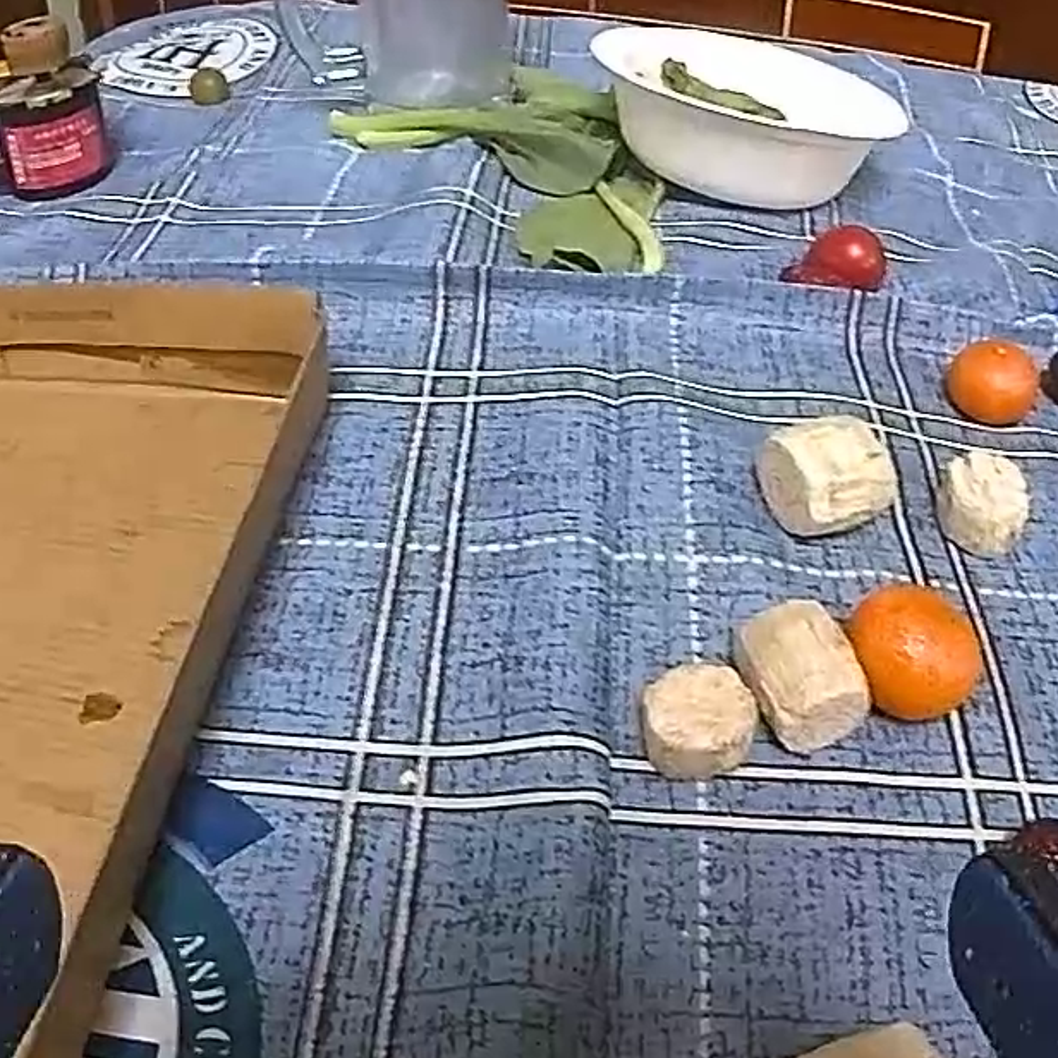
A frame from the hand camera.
### Is the tan round chunk near (x=698, y=715) small enough across to fit a 5 cm opening?
yes

### Camera-to-tan round chunk near (x=698, y=715) range? (in centimetres)
24.0 cm

